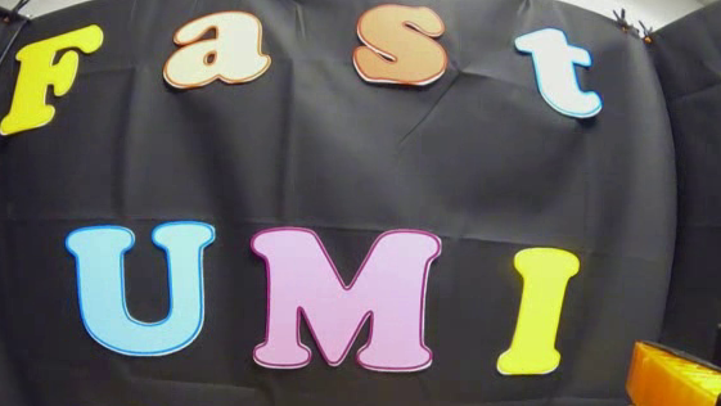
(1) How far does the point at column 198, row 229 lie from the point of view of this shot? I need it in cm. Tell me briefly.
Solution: The distance from the camera to the point at column 198, row 229 is 77.3 cm.
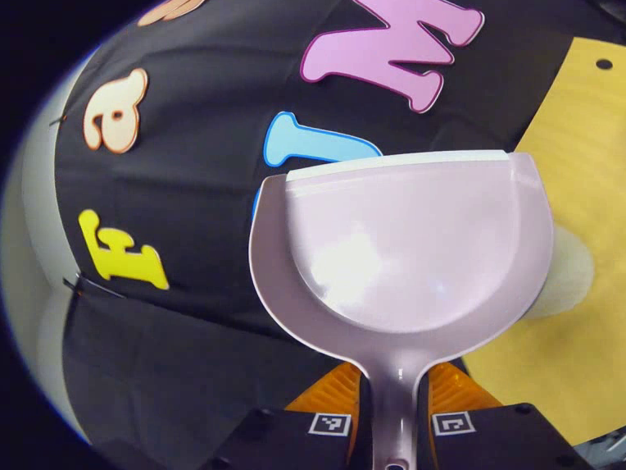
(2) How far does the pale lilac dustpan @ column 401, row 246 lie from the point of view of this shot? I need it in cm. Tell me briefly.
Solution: The distance from the camera to the pale lilac dustpan @ column 401, row 246 is 13.9 cm.
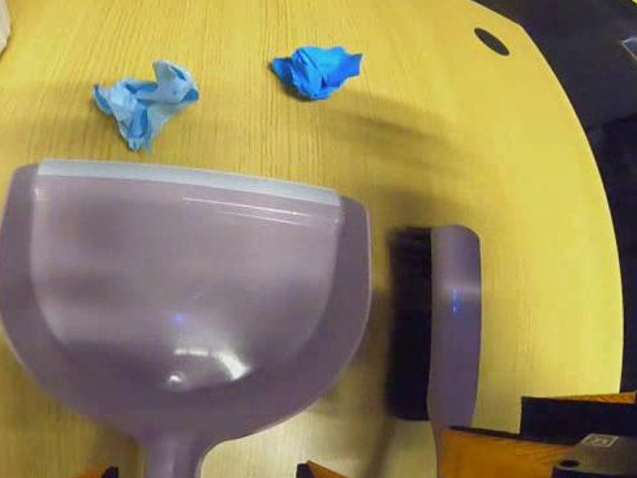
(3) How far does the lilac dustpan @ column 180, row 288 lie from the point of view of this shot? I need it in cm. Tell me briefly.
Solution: The distance from the camera to the lilac dustpan @ column 180, row 288 is 20.8 cm.
